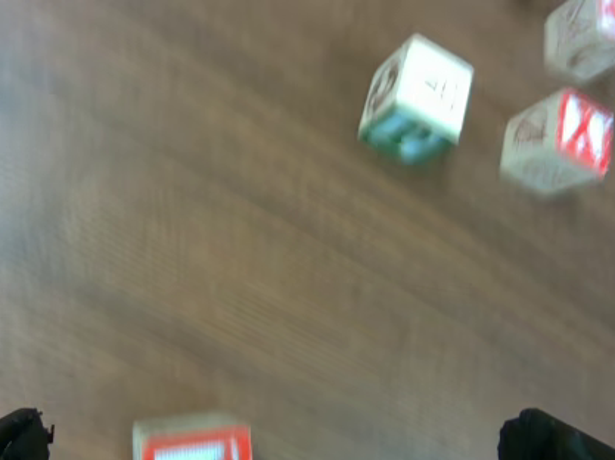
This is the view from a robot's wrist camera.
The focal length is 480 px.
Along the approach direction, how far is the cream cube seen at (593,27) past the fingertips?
0.183 m
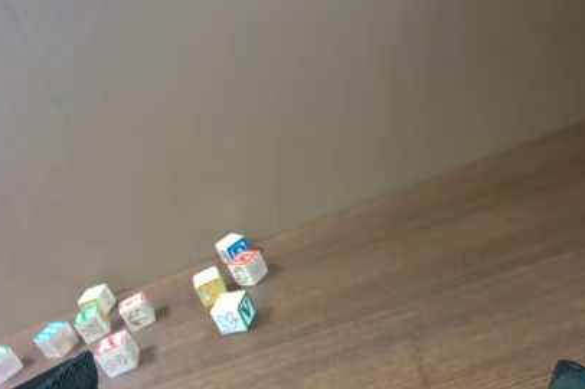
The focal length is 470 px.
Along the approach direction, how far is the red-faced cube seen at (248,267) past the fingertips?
0.386 m
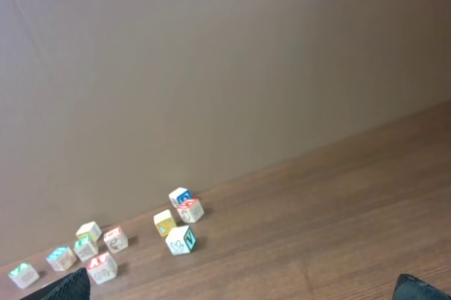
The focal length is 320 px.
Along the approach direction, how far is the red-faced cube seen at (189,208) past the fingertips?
0.386 m
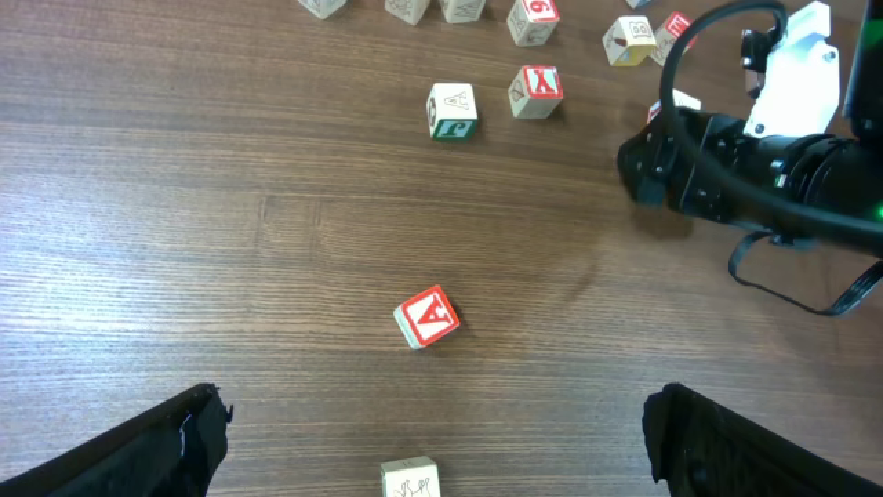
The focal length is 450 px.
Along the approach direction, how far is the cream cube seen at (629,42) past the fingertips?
0.358 m
